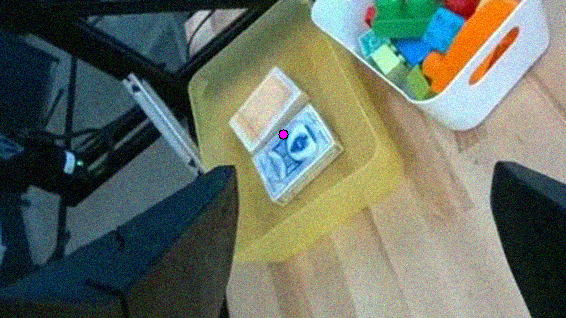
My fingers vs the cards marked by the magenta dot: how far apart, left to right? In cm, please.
left by 6.1
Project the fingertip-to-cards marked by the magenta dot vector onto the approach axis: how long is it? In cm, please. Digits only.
39.5
